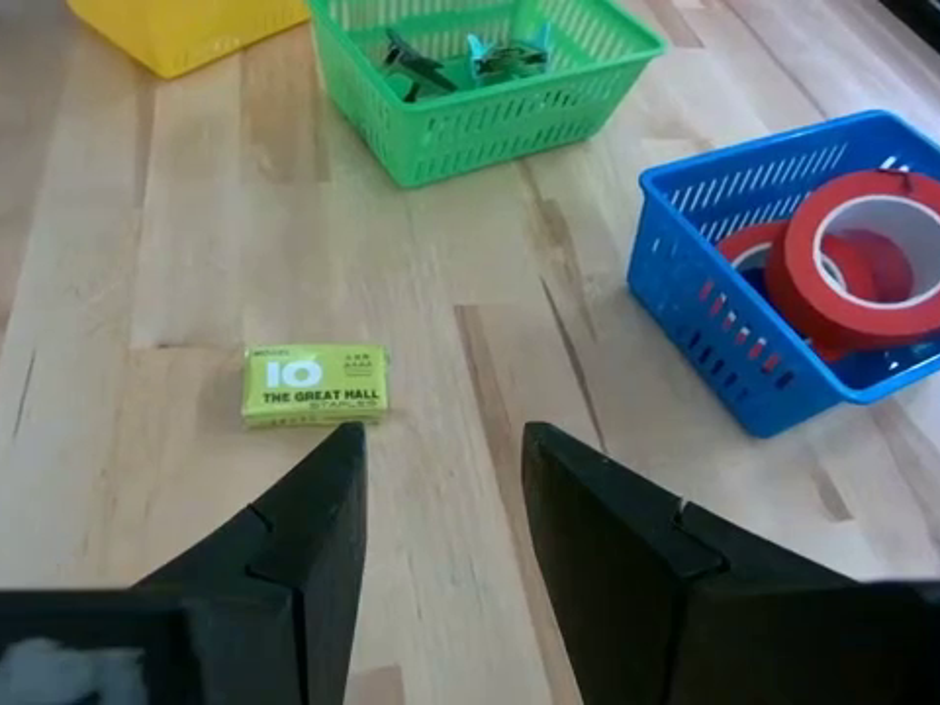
### To bring the blue basket located at <739, 187> to the green bin located at <443, 136>, should the robot move it toward the left or the right side of the image?
left

### From the camera's view, to reach the yellow bin located at <177, 32>, which way must the green bin located at <443, 136> travel horizontally?
left

### State whether the fingertips appear to the right or left of the small yellow-green box located at <312, 382> in the image.
right

### In image coordinates, must the blue basket located at <739, 187> move up or down to reach the small yellow-green box located at <312, 382>?
down

